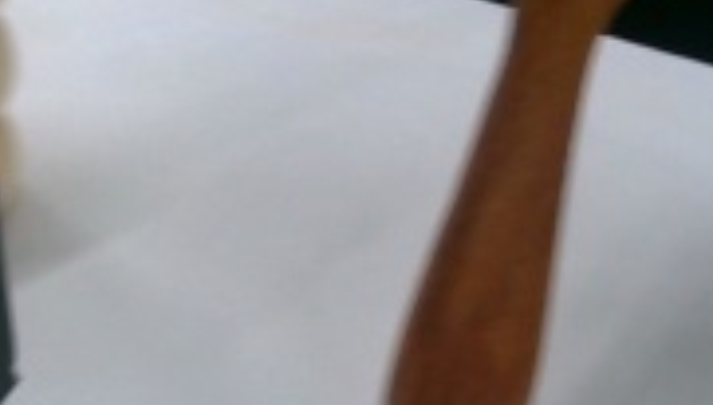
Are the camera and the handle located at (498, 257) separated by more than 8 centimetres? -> Yes.
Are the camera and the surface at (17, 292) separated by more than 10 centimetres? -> Yes.
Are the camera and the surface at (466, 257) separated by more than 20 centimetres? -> No.
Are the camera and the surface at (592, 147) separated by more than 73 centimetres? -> No.
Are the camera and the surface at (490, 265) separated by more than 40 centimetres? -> No.
